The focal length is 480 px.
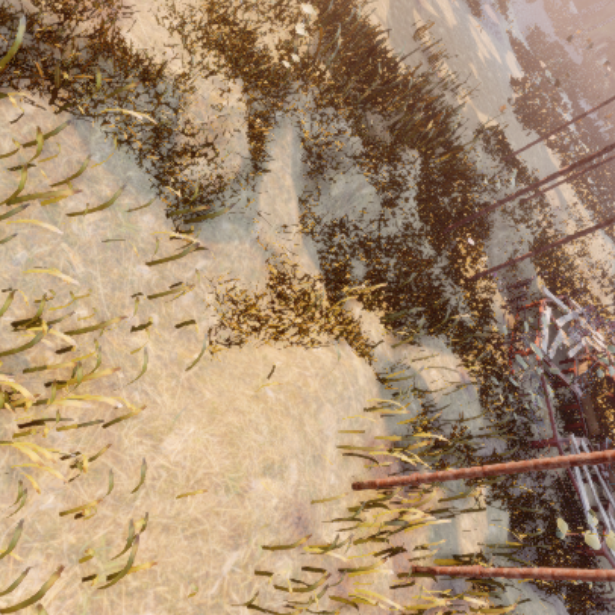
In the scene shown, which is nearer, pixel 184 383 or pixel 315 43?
pixel 184 383

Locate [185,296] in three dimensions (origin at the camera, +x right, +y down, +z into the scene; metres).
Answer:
(-2.28, -0.24, 8.92)

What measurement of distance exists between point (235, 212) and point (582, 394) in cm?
1507

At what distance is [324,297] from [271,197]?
2.81 metres

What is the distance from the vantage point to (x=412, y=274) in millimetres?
14189

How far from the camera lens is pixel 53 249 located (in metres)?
6.83

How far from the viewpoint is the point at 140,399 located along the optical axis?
760cm

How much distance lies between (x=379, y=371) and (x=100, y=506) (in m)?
7.19

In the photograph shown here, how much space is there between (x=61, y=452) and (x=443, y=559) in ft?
28.4

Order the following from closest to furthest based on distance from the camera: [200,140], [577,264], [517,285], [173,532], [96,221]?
[173,532], [96,221], [200,140], [517,285], [577,264]

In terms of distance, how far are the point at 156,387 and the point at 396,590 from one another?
5.88 meters

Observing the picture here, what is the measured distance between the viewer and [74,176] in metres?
6.52

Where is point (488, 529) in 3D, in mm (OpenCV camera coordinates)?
(4635, 5649, 13349)

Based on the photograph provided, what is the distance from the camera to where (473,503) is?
43.3 feet

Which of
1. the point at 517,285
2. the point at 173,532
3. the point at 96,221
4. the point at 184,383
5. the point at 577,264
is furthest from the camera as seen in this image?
the point at 577,264

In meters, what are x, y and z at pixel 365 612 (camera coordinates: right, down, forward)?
(0.97, 5.16, 8.85)

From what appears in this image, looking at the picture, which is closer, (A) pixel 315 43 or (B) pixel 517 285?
(A) pixel 315 43

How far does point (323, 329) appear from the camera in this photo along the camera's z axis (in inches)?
428

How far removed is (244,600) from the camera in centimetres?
722

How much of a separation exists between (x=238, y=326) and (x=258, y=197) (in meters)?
3.13

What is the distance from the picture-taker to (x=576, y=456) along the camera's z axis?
7228mm

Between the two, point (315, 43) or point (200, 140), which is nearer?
point (200, 140)

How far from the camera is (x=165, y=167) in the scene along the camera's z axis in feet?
28.8
